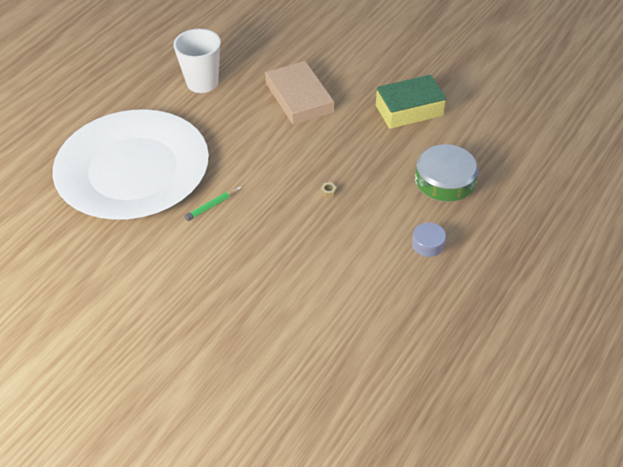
Input: What is the depth value of the nut at [329, 187]?
a: 340 centimeters b: 114 centimeters c: 197 centimeters
Output: b: 114 centimeters
Input: Please tell me the depth of pixel [174, 139] as seen from the camera.
a: 33 centimeters b: 120 centimeters c: 63 centimeters d: 230 centimeters
Output: b: 120 centimeters
Input: Which of the pencil at [209, 205] and pixel [610, 20] is the camera farther from?
a: the pencil at [209, 205] b: pixel [610, 20]
Output: b: pixel [610, 20]
Input: What's the depth of the plate at [130, 164] in this frame?
a: 183 centimeters b: 283 centimeters c: 118 centimeters
Output: c: 118 centimeters
Input: What's nearer the camera in this picture, pixel [426, 248] or pixel [433, 80]?
a: pixel [433, 80] b: pixel [426, 248]
Output: b: pixel [426, 248]
Input: Distance of the pencil at [209, 205] relative to pixel [610, 20]?
a: 77 centimeters b: 145 centimeters c: 509 centimeters d: 272 centimeters
Output: a: 77 centimeters
